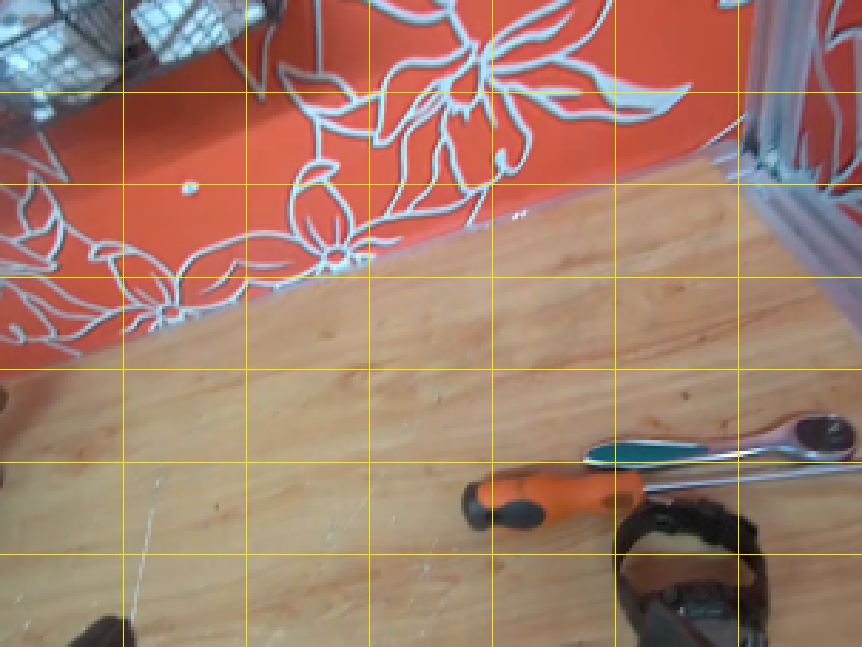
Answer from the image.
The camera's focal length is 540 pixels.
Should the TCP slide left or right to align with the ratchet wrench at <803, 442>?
right
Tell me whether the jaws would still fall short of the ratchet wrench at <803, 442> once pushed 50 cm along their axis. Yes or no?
no
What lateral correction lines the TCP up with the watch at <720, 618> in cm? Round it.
right by 15
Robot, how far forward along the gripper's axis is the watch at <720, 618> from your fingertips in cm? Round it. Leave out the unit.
10
